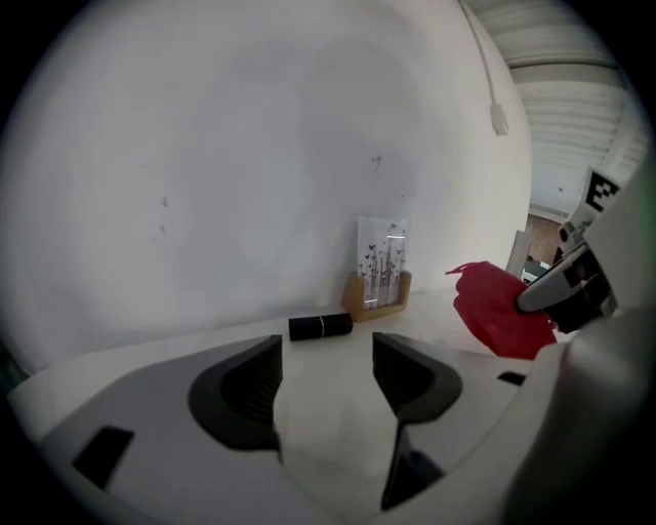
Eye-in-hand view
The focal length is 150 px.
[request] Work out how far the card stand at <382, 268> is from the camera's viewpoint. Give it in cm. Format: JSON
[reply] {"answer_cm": 21.1}
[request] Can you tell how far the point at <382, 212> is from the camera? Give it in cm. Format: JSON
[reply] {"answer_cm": 20.0}
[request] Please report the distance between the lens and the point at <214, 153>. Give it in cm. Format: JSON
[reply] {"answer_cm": 11.2}
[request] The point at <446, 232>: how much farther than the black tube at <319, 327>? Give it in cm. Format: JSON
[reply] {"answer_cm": 11.2}
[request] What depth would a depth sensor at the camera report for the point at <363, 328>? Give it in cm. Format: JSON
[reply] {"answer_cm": 18.7}
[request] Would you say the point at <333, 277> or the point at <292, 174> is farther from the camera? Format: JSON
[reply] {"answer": "point at <333, 277>"}
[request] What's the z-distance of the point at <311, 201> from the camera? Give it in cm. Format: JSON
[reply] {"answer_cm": 16.3}
